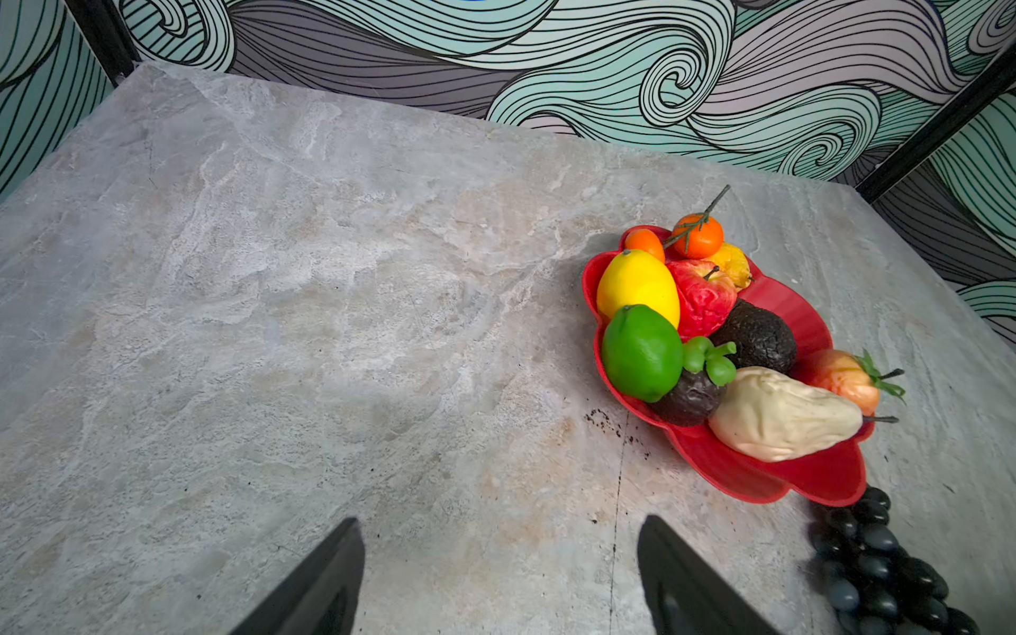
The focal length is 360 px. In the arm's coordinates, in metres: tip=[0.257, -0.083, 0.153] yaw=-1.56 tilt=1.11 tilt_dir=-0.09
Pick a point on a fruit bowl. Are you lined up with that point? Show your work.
Fruit bowl: at (827, 477)
Going straight down, the gripper lands at: (445, 574)
Offset right in the picture: about 0.266 m
Offset up in the picture: about 0.054 m
Picture right, in the arm's axes = (cos(yaw), sin(yaw)) = (cos(-1.56), sin(-1.56)) = (0.011, -1.000)
Picture up, in the arm's axes = (-sin(yaw), cos(yaw)) = (1.000, 0.011)
Move = offset right * picture right + offset up * picture up = 0.266 * (0.011, -1.000) + 0.054 * (1.000, 0.011) = (0.057, -0.265) m
Goal = tip + move = (0.257, -0.083) + (0.057, -0.265) = (0.314, -0.348) m
Distance to move = sqrt(0.057^2 + (-0.265)^2) = 0.271 m
Lined up (within 0.02 m)? 0.271 >= 0.02, so no
